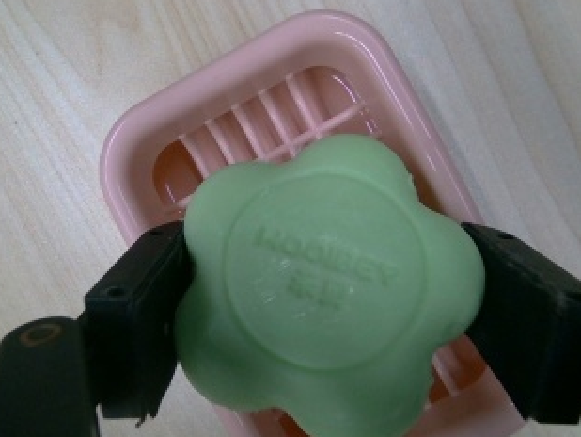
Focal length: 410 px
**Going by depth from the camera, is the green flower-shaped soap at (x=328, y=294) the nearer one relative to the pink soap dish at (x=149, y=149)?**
yes

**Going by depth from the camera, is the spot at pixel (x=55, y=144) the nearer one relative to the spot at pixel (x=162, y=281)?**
no

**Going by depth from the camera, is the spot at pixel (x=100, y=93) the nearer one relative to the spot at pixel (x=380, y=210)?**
no

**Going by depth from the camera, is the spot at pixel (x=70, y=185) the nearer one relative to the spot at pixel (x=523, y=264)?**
no

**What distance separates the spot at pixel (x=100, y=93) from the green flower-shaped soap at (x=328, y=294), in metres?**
approx. 0.115 meters

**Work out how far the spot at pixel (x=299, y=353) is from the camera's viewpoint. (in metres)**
approx. 0.072 meters

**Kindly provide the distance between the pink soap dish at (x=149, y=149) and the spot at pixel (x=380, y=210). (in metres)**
approx. 0.069 meters

